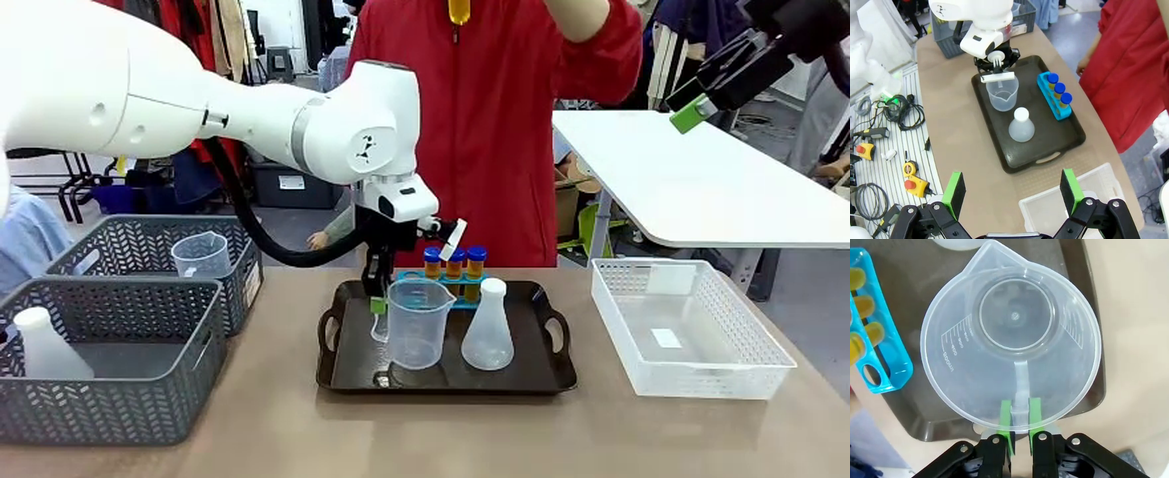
(1) hey which is further back, the spot at pixel (1165, 273) or the spot at pixel (1164, 461)
Solution: spot at pixel (1164, 461)
(2) hey which is further back, the spot at pixel (856, 293) or the spot at pixel (902, 408)
Solution: spot at pixel (902, 408)
(3) hey which is further back, the spot at pixel (915, 364) or the spot at pixel (1077, 266)
Solution: spot at pixel (915, 364)
(4) Is the blue rack at (888, 360) more than 40 cm from where the picture was taken?
Solution: No.
(5) Depth of the spot at pixel (1165, 274) from the viewer? Report lengths in cm.
Solution: 20
(6) How distant is the blue rack at (888, 360) from the spot at pixel (1077, 266)? Report lengths in cm.
Solution: 25
(7) What's the length of the vector from the spot at pixel (1165, 274) to the spot at pixel (856, 293)? Report lengths in cm.
Solution: 39
